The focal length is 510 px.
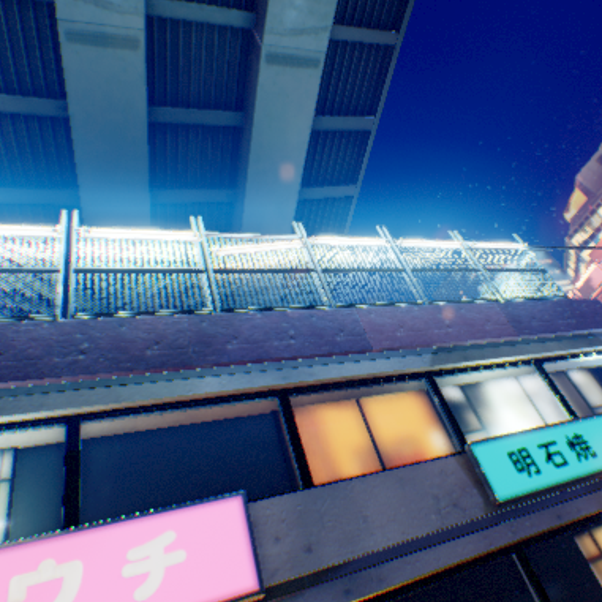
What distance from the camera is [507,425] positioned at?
366 inches

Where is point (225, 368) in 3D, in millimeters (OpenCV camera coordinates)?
(-1053, 972, 7958)

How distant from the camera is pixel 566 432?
8591 millimetres

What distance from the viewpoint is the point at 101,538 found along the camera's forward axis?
596 centimetres

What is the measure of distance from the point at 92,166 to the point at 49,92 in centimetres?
257

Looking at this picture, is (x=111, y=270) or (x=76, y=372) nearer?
(x=76, y=372)

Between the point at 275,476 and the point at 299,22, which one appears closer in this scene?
the point at 275,476

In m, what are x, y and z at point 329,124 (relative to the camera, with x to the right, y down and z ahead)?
(1.22, -7.09, 19.60)

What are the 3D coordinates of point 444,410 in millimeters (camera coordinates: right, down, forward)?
(2499, 1834, 8548)

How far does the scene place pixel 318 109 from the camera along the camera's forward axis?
63.2 feet

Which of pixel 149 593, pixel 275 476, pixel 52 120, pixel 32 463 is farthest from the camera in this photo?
pixel 52 120

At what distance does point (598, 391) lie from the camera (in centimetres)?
1059

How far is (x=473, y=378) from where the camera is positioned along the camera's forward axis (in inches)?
391

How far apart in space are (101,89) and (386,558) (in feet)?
48.4

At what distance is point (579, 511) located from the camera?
7.64 metres

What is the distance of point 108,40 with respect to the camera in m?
14.5

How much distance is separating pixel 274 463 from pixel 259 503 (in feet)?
3.73

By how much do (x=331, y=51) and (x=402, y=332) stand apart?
42.1 feet

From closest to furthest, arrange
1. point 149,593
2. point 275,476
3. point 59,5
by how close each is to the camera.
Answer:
point 149,593 < point 275,476 < point 59,5

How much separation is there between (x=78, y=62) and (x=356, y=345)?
11.9 meters

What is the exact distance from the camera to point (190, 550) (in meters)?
6.05

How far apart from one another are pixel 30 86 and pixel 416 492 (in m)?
16.5
